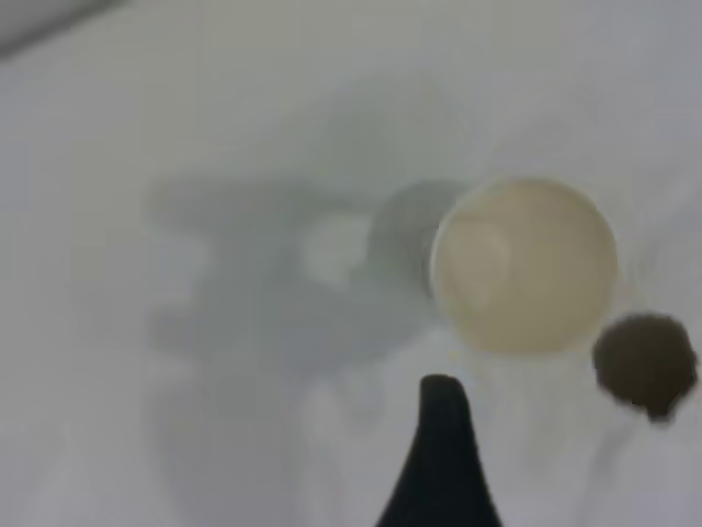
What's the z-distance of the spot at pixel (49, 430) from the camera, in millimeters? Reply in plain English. In camera coordinates, the spot at pixel (49, 430) has a depth of 415 mm.
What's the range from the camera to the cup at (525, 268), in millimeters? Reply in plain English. Seen from the camera, the cup at (525, 268) lies at a depth of 412 mm.
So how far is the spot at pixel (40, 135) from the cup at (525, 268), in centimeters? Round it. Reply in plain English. The actual distance between the spot at pixel (40, 135) and the cup at (525, 268) is close to 30 cm.
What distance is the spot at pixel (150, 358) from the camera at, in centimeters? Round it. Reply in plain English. Seen from the camera, the spot at pixel (150, 358) lies at a depth of 42 cm.
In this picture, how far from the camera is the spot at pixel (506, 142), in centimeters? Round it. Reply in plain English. In this image, the depth of the spot at pixel (506, 142) is roughly 43 cm.
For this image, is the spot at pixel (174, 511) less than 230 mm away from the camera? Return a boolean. false
